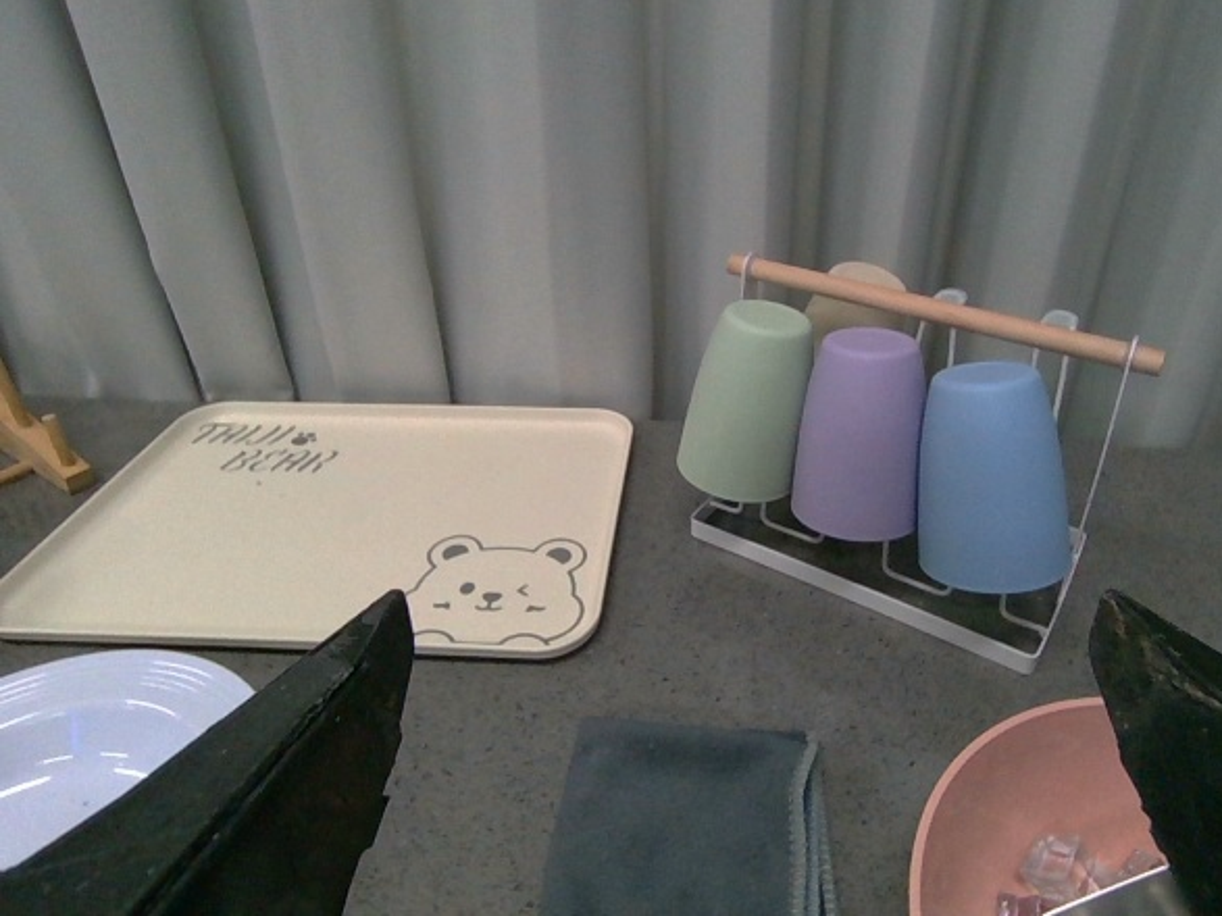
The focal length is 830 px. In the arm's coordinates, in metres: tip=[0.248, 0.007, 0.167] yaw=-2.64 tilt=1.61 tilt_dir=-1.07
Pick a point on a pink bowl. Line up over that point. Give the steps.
Pink bowl: at (1041, 815)
Going straight down, the gripper lands: below the picture
Offset right in the picture ≈ 0.131 m
Offset up in the picture ≈ 0.137 m
Picture right, in the arm's axes = (cos(yaw), sin(yaw)) = (cos(-2.64), sin(-2.64)) = (-0.877, -0.481)
Picture up, in the arm's axes = (-sin(yaw), cos(yaw)) = (0.481, -0.877)
Move = offset right · picture right + offset up · picture up = 0.131 · (-0.877, -0.481) + 0.137 · (0.481, -0.877) = (-0.049, -0.183) m
Goal = tip + move = (0.248, 0.007) + (-0.049, -0.183) = (0.199, -0.176) m
Length of the move = √((-0.049)² + (-0.183)²) = 0.189 m
Already lined up (within 0.02 m)? 0.189 ≥ 0.02, so no
